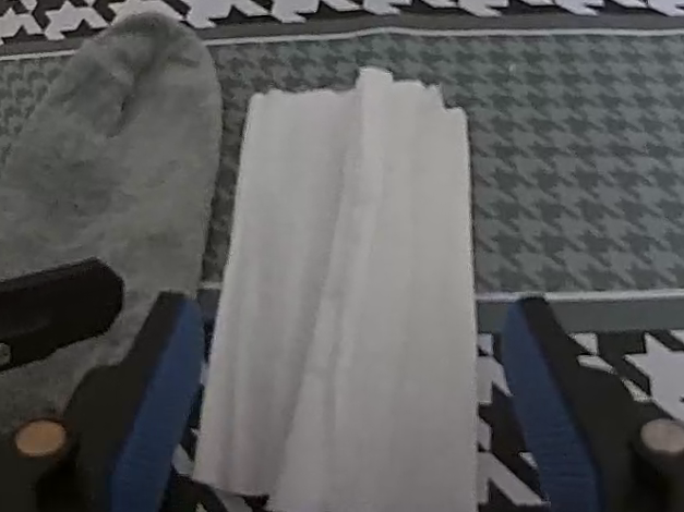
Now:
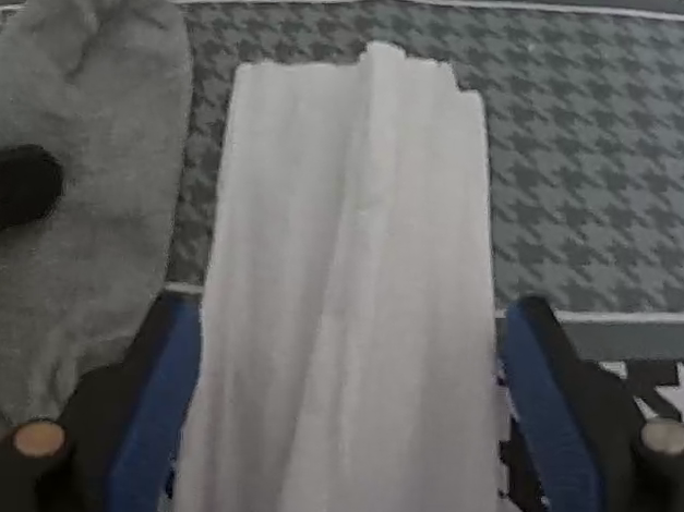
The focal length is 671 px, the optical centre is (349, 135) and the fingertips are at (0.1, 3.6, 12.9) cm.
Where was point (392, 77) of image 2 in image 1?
[381, 97]
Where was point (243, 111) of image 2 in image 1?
[255, 135]
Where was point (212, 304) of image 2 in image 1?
[228, 296]
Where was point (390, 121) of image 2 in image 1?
[378, 134]
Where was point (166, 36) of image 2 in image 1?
[197, 73]
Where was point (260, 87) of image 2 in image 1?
[269, 114]
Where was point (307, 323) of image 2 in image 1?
[308, 306]
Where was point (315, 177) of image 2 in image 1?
[316, 185]
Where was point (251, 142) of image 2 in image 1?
[261, 160]
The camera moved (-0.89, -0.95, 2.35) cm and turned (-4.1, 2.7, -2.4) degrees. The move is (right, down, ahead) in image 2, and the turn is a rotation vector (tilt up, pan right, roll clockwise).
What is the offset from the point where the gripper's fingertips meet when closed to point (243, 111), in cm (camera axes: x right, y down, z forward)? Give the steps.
In image 1: (255, 135)
Lens distortion: small
Corrected for the turn = (255, 135) rotated by (4.1, -2.7, 2.4) degrees = (223, 82)
Disparity in y = 82 - 111 = -29 px
Pixels from centre = 82 - 135 = -53 px
Depth = (focal length · move down - pixels from centre · move ahead) / disparity = (671 · (-0.95) - (-53) · 2.35) / (-29) = (-637.45 - (-124.55)) / (-29) = -512.9 / (-29) = 17.7 cm
Right of the camera = (x - centre x) · depth / focal length = (243 - 349) · 17.7 / 671 = -2.8 cm
Down from the camera = (y - centre y) · depth / focal length = (111 - 135) · 17.7 / 671 = -0.6 cm
Offset = (right, down, depth) - fingertips = (-2.8, -0.6, 17.7) - (0.1, 3.6, 12.9) = (-2.9, -4.2, 4.8) cm
If I closed now, would that point be between the fingertips? no
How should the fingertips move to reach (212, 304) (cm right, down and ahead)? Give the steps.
In image 1: (228, 296)
Lens distortion: small
Corrected for the turn = (228, 296) rotated by (4.1, -2.7, 2.4) degrees = (191, 242)
Disparity in y = 242 - 304 = -62 px
Pixels from centre = 242 - 135 = 107 px
Depth = (focal length · move down - pixels from centre · move ahead) / disparity = (671 · (-0.95) - 107 · 2.35) / (-62) = (-637.45 - 251.45) / (-62) = -888.9 / (-62) = 14.3 cm
Right of the camera = (x - centre x) · depth / focal length = (212 - 349) · 14.3 / 671 = -2.9 cm
Down from the camera = (y - centre y) · depth / focal length = (304 - 135) · 14.3 / 671 = 3.6 cm
Offset = (right, down, depth) - fingertips = (-2.9, 3.6, 14.3) - (0.1, 3.6, 12.9) = (-3.0, 0.0, 1.4) cm
If I closed now, would that point be between the fingertips? maybe
